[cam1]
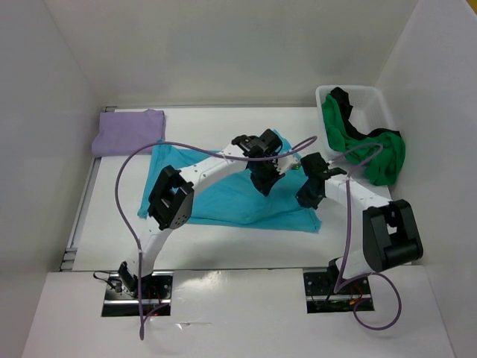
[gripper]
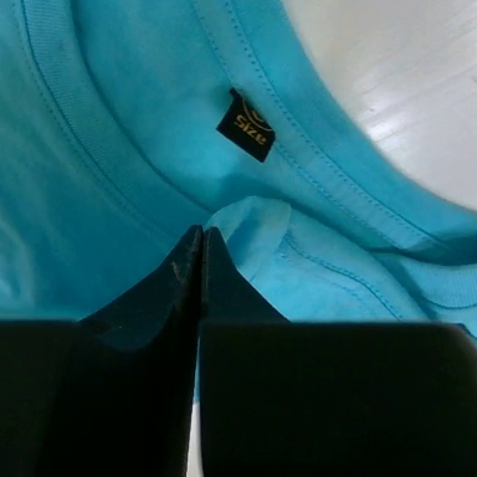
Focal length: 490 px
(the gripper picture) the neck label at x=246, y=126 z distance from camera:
5.3 inches
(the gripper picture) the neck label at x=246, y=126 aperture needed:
0.6 inches
